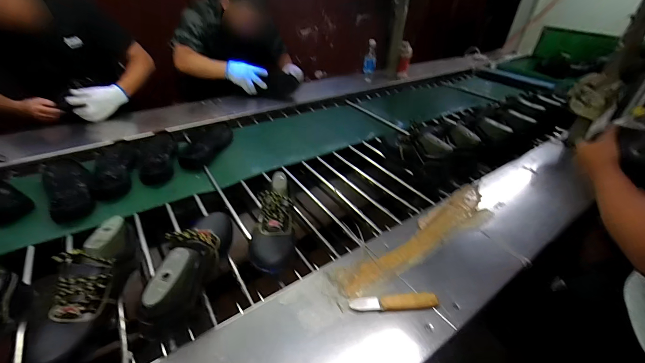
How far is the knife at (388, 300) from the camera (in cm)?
54.0
